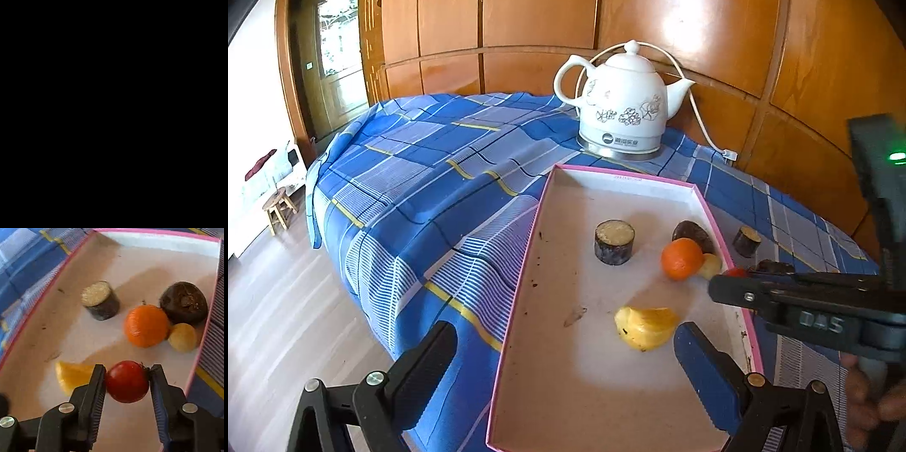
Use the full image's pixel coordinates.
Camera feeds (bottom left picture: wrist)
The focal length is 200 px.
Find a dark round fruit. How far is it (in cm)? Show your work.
Position in the image: (184, 303)
Edge pixels: (170, 285), (199, 325)
Size in pixels = √((199 − 170)² + (325 − 285)²) = 49 px
Real size ≈ 4.7 cm
Distance = focal length × real size ÷ size in pixels = 200 × 4.7 ÷ 49 = 19.2 cm
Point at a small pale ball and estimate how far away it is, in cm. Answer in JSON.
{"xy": [184, 337], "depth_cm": 16.2}
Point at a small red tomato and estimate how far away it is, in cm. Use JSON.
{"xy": [127, 381], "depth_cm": 10.5}
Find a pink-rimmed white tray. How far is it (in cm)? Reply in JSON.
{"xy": [207, 327], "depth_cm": 15.4}
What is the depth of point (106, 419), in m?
0.161
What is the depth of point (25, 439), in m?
0.062
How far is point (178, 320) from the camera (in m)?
0.177
